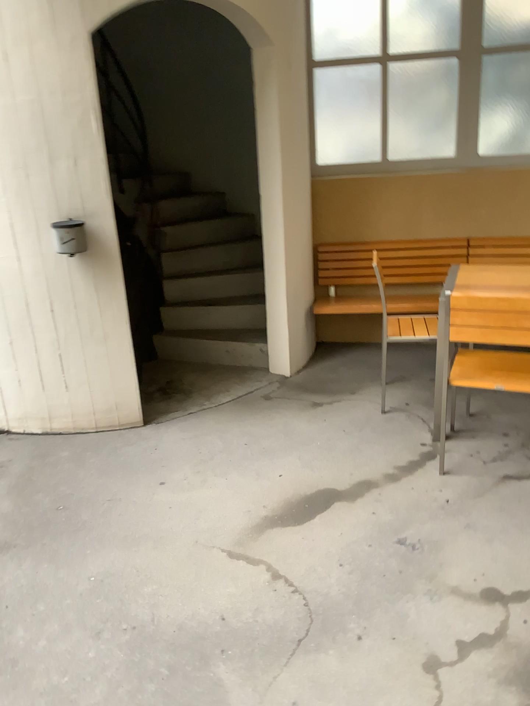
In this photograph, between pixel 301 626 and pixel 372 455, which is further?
pixel 372 455

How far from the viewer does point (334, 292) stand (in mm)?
4316

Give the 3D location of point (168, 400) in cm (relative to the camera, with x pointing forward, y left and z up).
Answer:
(364, 59, -34)

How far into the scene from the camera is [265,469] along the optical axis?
276 cm

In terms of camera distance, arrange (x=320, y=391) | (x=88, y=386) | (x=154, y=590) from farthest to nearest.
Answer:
(x=320, y=391)
(x=88, y=386)
(x=154, y=590)

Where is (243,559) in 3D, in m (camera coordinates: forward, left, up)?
(2.14, 0.08, -0.78)

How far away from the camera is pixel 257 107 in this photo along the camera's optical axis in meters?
3.44

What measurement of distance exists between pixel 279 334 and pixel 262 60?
1.64 metres

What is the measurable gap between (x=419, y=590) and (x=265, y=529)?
2.09ft

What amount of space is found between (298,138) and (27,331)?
2208 millimetres

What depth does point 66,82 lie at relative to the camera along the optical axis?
8.94ft

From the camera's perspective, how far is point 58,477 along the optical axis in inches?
110

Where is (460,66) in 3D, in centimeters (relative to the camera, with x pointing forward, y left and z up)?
(397, -133, 189)

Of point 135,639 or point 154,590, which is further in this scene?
point 154,590

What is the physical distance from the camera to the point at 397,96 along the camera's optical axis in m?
4.14

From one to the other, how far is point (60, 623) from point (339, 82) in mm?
3768

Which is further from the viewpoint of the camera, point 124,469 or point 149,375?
point 149,375

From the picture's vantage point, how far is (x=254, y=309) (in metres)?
4.46

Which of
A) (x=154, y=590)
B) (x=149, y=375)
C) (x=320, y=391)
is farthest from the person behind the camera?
(x=149, y=375)

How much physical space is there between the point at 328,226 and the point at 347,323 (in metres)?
0.75

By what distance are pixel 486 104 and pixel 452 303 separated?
226 cm

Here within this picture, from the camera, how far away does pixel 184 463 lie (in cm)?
286

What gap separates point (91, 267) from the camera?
2992 mm
